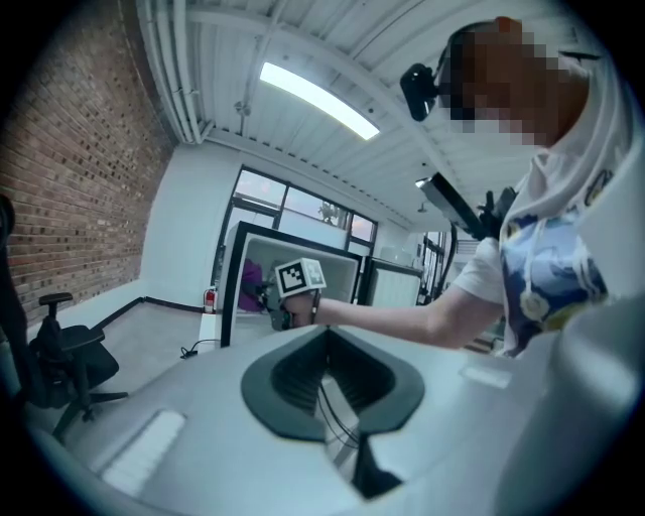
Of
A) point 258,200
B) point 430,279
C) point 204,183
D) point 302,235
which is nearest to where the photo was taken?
point 204,183

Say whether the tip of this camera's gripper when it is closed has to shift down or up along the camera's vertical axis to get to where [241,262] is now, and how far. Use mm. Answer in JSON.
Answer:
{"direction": "up", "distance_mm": 34}

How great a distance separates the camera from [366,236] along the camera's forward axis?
3716mm

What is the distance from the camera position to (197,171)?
1.703 meters

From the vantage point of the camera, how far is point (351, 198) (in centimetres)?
301.8

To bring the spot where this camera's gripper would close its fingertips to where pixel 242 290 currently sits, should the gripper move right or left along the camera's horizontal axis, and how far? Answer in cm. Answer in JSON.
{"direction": "left", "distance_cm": 21.2}

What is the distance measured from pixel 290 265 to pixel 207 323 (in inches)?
25.02

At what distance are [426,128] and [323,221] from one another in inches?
91.16

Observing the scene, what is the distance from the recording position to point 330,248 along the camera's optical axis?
430 millimetres

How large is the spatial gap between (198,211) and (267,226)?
3.712ft

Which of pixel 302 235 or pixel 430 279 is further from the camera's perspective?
pixel 430 279

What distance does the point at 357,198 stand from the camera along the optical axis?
303.9cm

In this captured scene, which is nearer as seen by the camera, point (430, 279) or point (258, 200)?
point (258, 200)

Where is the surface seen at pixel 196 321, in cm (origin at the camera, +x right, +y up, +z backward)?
(-169.8, -92.2, -156.5)

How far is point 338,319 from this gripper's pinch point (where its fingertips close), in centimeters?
19.9

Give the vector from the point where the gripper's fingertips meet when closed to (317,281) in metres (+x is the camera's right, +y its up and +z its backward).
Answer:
(-0.020, -0.008, -0.207)

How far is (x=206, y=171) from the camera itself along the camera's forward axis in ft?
5.833

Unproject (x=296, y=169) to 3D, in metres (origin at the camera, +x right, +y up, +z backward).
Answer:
(-0.456, 1.402, -2.357)

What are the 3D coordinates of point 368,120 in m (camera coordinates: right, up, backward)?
(0.383, 1.144, -1.037)

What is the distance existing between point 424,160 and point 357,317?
7.762 ft

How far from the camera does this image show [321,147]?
195.1 centimetres

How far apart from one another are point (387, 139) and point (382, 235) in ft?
8.034

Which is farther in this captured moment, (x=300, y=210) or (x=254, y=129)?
(x=300, y=210)

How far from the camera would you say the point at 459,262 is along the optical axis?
3.111m

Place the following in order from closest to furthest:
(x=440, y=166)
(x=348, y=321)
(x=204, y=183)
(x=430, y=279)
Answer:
(x=348, y=321), (x=440, y=166), (x=204, y=183), (x=430, y=279)

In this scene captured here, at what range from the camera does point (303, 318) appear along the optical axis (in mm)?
306

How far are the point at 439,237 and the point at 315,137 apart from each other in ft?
12.706
